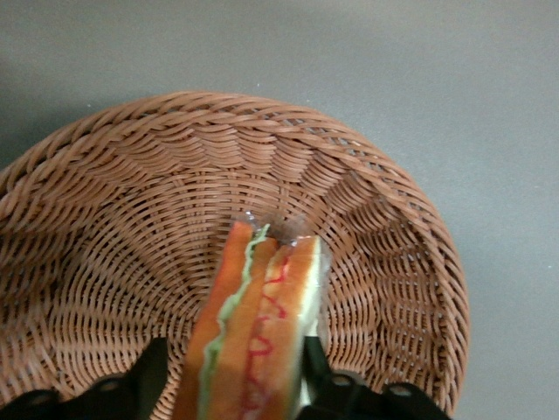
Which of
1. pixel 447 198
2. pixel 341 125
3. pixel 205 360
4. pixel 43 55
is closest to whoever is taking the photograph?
pixel 205 360

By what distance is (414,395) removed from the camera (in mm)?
103

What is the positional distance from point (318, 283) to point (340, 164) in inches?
2.44

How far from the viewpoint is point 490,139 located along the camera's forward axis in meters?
0.24

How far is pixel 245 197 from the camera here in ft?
0.69

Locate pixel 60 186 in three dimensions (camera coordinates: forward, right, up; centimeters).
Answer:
(17.3, -11.4, 1.4)

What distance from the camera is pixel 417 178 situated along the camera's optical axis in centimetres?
23.6

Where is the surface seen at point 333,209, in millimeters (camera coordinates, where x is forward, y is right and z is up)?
(219, 33, 3)

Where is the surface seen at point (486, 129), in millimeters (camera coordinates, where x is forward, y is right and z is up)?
(235, 143, 60)

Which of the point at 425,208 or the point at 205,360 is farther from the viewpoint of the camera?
the point at 425,208

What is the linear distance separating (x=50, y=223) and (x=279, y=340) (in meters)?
0.14

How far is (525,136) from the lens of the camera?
0.24 metres

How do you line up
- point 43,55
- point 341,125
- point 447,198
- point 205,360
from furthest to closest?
point 447,198 → point 43,55 → point 341,125 → point 205,360

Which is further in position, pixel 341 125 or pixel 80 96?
pixel 80 96

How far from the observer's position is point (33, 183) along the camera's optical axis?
0.16 meters

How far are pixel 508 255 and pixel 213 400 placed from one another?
0.24 meters

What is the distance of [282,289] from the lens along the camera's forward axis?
158 millimetres

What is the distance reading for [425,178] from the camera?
0.775ft

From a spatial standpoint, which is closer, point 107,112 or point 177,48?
point 107,112

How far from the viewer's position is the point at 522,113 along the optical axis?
9.31 inches

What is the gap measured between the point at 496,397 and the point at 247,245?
25.3cm

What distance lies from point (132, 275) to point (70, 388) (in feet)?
0.28

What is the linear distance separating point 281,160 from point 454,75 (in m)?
0.14
